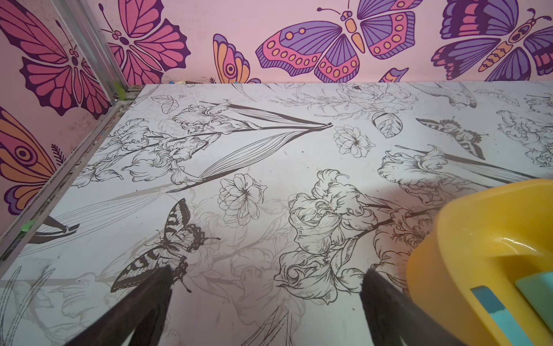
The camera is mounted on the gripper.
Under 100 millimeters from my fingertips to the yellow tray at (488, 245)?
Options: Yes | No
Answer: No
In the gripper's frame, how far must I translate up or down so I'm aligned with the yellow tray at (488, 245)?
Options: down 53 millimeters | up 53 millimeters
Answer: down 53 millimeters
